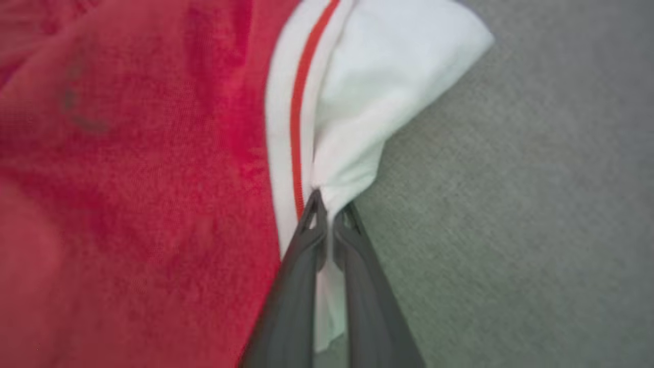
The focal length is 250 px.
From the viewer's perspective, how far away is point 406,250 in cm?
10.3

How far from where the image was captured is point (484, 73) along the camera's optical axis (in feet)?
0.358

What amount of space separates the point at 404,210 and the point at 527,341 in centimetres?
8.3

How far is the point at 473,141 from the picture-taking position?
0.107 meters

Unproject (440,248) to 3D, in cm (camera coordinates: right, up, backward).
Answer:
(4.8, -2.8, -10.4)

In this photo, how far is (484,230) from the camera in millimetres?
106

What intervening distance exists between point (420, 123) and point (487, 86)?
0.036m

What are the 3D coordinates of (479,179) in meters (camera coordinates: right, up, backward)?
(0.066, 0.000, -0.106)

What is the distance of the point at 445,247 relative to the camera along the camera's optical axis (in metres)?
0.104

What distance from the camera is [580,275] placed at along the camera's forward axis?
10.8cm

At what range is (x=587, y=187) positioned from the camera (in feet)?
0.362

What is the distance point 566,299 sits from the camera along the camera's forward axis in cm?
10.8

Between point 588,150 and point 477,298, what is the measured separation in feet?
0.289

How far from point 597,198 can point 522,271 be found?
0.052 m

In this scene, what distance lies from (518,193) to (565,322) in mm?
65

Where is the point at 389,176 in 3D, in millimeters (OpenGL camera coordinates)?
(26, 2, -104)

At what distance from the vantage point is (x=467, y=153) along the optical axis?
0.106 metres

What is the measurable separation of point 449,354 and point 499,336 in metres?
0.024
